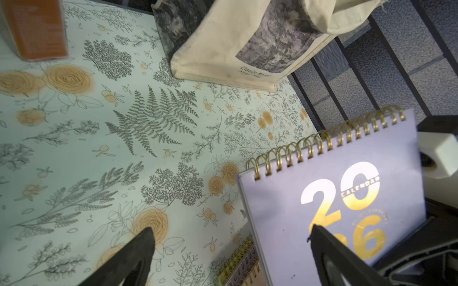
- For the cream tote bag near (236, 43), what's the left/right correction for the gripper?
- right: 0.8 centimeters
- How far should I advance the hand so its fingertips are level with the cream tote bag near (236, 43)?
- 24.1 centimeters
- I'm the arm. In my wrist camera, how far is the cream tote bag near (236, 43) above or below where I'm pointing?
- up: 10.5 centimeters
